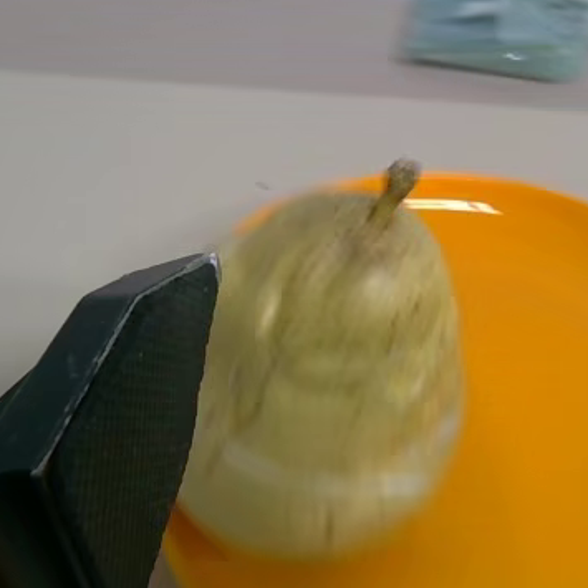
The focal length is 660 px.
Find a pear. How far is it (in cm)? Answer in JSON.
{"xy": [330, 365], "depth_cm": 12.1}
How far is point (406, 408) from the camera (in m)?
0.127
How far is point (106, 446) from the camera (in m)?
0.065
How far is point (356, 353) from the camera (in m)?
0.121
